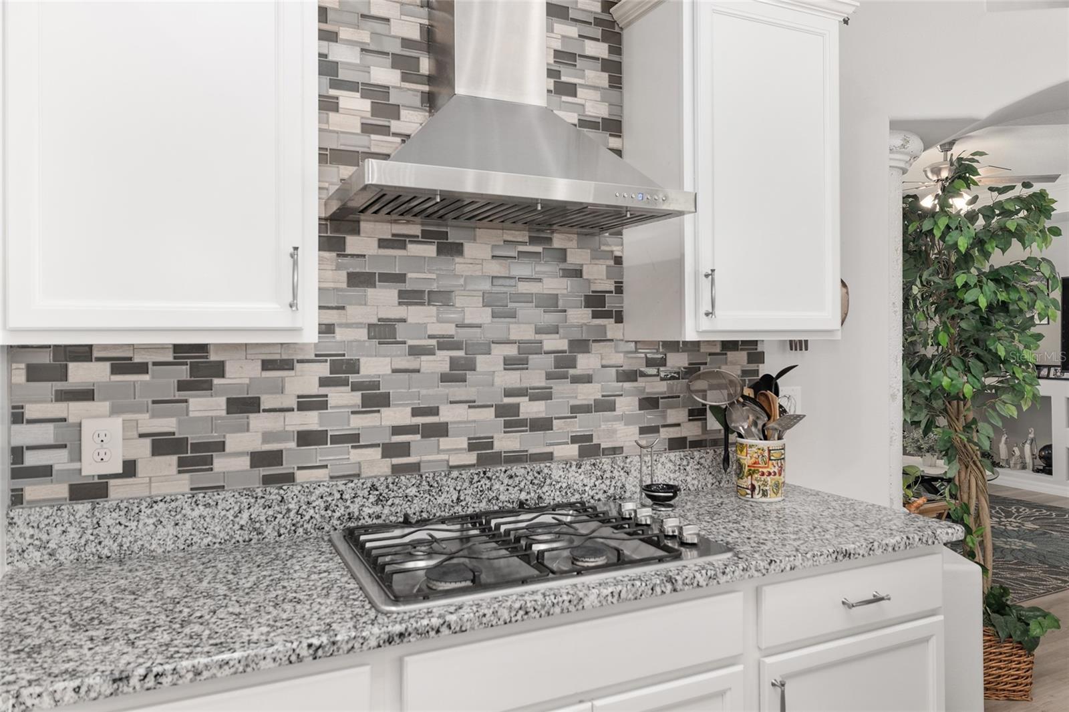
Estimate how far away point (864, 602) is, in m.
1.64
